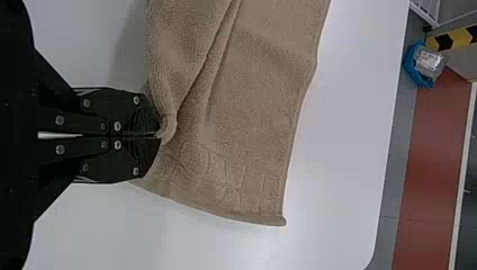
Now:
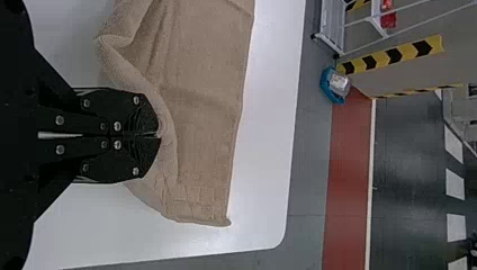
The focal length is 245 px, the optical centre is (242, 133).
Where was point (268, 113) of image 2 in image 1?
[360, 94]
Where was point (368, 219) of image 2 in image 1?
[456, 228]
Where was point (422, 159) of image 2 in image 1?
out of view
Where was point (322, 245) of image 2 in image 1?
[394, 251]
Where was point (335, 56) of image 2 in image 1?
[426, 29]
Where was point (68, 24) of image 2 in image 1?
out of view
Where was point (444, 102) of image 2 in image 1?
out of view
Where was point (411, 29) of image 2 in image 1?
out of view
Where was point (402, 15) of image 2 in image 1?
out of view
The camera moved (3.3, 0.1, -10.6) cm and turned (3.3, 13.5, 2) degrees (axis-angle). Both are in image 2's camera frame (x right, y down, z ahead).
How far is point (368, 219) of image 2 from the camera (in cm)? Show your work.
Match in image 1: (456, 228)
Lens distortion: small
Corrected for the turn = (456, 228) rotated by (-3.3, -13.5, -2) degrees = (376, 223)
Disparity in x = 376 − 368 = 8 px, too small to triangulate
Depth ≈ 261.2 cm
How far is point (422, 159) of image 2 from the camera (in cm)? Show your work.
Match in image 1: out of view, so can't triangulate
Depth ≈ 408.2 cm
